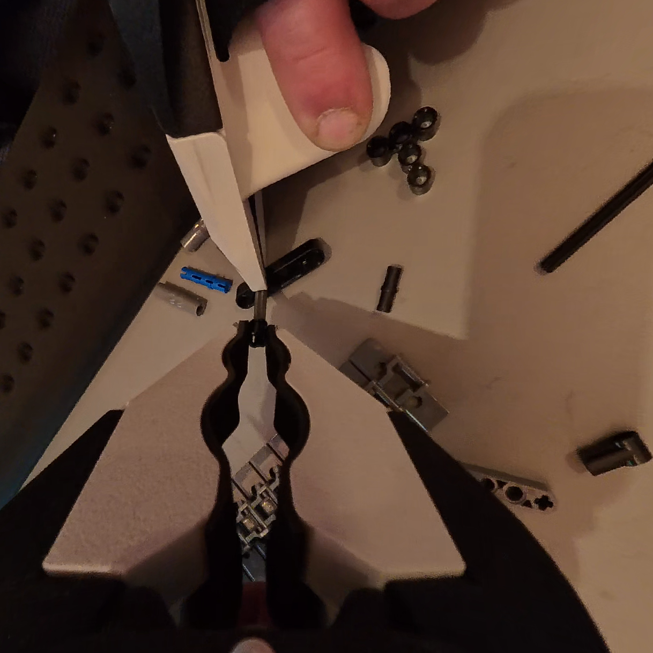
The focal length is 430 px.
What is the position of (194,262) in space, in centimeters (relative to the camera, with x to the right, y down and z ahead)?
(-6.0, -2.7, 18.6)

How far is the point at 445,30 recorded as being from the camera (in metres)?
0.162

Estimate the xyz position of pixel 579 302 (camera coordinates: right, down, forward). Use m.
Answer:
(0.075, -0.006, 0.149)

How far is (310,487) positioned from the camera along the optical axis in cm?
7.4

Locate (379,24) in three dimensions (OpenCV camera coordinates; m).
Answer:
(0.015, -0.104, 0.168)

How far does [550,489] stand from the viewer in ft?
0.488

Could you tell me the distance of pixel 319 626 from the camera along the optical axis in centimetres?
15.7

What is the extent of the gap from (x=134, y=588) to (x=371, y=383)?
114mm

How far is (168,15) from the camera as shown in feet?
0.308

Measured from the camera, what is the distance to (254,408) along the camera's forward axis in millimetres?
177

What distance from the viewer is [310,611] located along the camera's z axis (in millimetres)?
157

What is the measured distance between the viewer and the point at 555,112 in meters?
0.153

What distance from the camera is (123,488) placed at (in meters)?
0.068

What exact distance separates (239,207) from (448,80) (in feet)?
0.280
